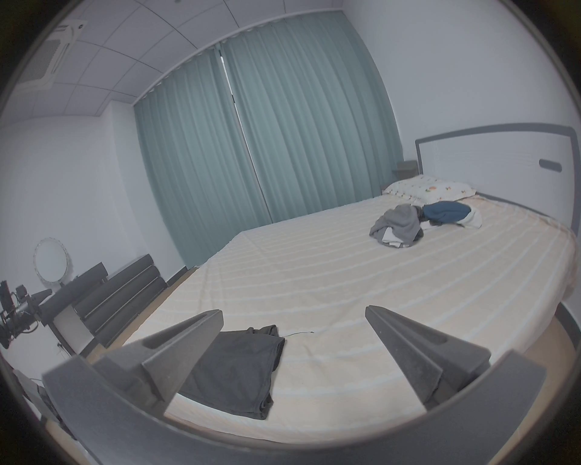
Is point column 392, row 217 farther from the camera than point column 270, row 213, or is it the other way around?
point column 270, row 213

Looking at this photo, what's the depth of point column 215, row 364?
approximately 29.0 centimetres

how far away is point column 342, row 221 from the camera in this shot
approximately 103.1 centimetres

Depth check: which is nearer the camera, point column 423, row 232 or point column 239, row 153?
point column 423, row 232

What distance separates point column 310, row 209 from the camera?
approximately 175.0 centimetres

